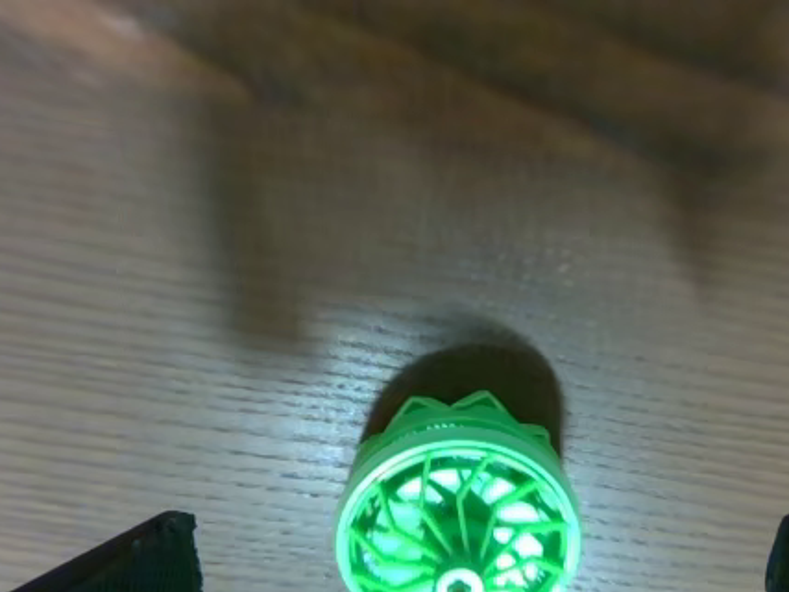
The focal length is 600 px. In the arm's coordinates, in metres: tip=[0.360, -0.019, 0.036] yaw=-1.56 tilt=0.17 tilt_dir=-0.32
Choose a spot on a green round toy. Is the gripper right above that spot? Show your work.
Green round toy: pixel (457, 524)
Spot straight below the gripper: (464, 475)
Offset right in the picture ≈ -0.001 m
Offset up in the picture ≈ -0.010 m
Picture right, in the arm's axes = (cos(yaw), sin(yaw)) = (cos(-1.56), sin(-1.56)) = (0.011, -1.000)
Picture up, in the arm's axes = (-sin(yaw), cos(yaw)) = (1.000, 0.011)
Move = offset right · picture right + offset up · picture up = -0.001 · (0.011, -1.000) + (-0.010) · (1.000, 0.011) = (-0.010, 0.001) m
Goal = tip + move = (0.360, -0.019) + (-0.010, 0.001) = (0.350, -0.018) m
Distance to move = √((-0.010)² + 0.001²) = 0.010 m
Lined up (within 0.02 m)? 0.010 < 0.02, so yes
